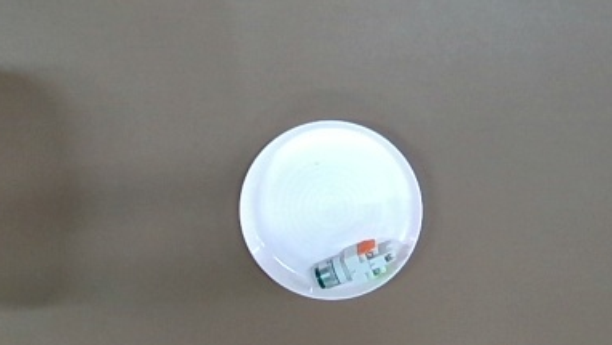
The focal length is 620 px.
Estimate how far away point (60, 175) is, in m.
0.648
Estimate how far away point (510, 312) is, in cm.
65.7
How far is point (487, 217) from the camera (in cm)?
64.3
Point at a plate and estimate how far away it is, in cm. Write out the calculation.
Position in the image: (329, 186)
Edges: (241, 210), (422, 210)
Size in pixels = 422 - 241 = 181 px
Actual size ≈ 18.4 cm
Distance = focal length × actual size / size in pixels = 620 × 18.4 / 181 = 63.0 cm
